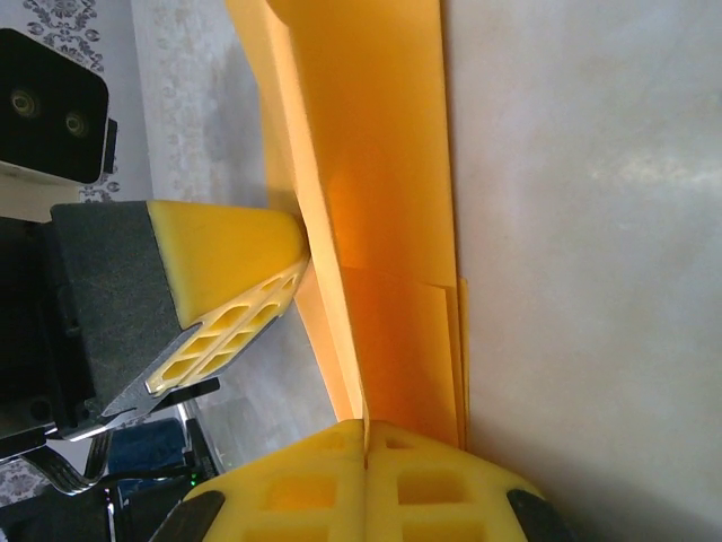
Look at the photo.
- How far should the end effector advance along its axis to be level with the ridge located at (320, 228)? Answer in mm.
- 27mm.
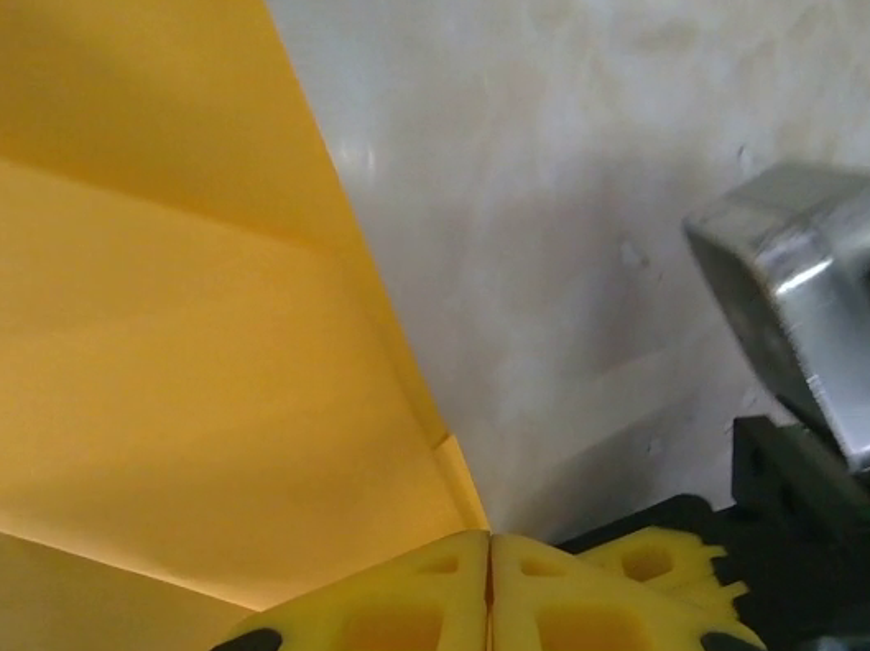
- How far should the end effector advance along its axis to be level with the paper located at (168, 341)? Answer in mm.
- 6mm.
